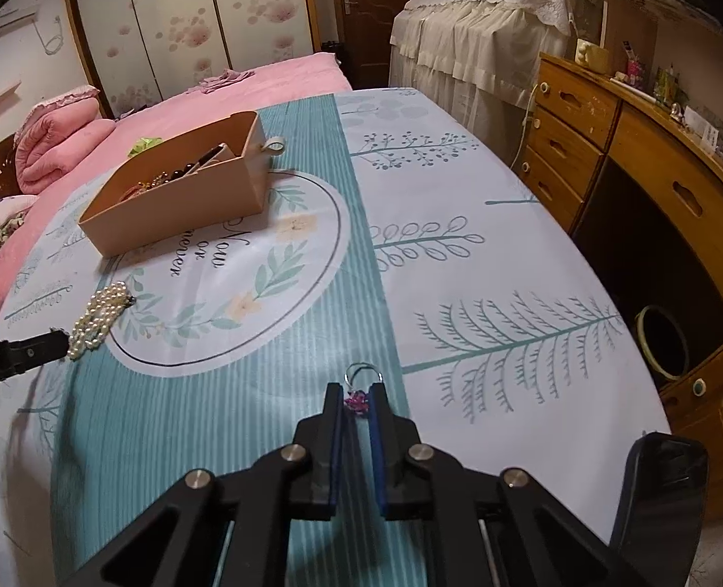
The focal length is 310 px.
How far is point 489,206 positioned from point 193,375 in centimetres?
21.9

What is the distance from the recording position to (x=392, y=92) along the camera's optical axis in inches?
15.68

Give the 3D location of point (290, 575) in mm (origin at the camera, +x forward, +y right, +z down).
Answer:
(81, -27, 109)

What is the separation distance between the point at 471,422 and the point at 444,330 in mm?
47

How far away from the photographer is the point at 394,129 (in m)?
0.299

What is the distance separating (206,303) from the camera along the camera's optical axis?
0.169m

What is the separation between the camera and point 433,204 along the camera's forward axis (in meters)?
0.210

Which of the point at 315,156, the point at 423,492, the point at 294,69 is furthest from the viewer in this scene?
the point at 294,69

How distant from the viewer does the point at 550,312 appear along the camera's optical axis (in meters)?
0.148

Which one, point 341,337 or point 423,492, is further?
point 341,337

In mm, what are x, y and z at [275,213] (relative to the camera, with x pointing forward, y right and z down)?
(217, -62, -59)

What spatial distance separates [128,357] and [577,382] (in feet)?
0.827

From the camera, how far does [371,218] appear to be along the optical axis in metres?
0.203

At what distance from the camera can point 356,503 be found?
3.98 inches

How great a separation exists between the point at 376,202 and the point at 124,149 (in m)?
1.272

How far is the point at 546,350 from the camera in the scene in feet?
0.443

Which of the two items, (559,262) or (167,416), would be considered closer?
(167,416)

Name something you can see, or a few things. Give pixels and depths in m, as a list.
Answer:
- pink stone (358, 398): 0.127 m
- pearls (99, 317): 0.168 m
